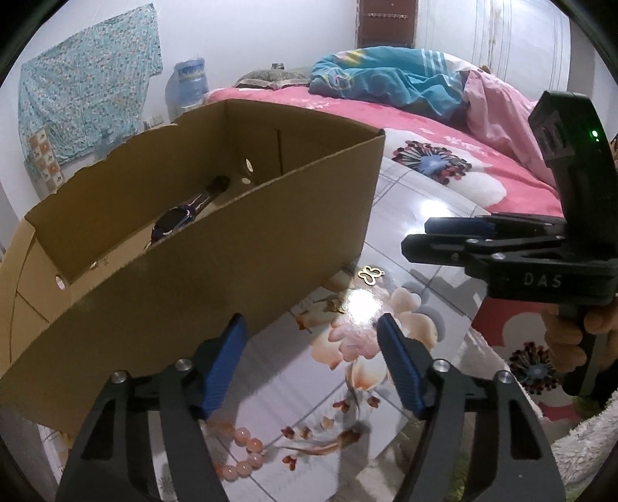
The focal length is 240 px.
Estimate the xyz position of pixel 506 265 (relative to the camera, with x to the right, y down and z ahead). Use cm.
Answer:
(8.4, 0.2, 7.5)

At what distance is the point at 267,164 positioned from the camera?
24.7cm

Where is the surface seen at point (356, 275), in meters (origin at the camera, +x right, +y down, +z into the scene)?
(0.040, 0.013, 0.197)

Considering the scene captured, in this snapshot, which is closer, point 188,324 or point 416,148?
point 188,324

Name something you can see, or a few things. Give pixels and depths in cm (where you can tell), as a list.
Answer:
- box (216,246): 9.3 cm
- pink bead bracelet (241,452)
- bench (420,216)

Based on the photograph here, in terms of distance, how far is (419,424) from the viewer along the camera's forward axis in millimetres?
118

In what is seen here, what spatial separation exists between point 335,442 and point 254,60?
2396 mm

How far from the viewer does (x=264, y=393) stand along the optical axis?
136 millimetres

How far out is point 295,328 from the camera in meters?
0.17

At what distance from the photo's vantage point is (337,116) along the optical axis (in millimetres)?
147

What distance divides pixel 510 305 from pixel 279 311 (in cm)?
31.1

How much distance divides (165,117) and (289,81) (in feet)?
4.91

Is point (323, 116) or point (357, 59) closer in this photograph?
point (323, 116)

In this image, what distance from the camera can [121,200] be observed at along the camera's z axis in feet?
0.69

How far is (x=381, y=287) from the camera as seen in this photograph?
0.619ft

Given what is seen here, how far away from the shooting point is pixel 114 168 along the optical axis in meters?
0.18

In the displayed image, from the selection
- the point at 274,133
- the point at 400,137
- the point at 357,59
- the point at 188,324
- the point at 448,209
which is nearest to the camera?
the point at 188,324

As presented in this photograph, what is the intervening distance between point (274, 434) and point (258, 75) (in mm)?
961
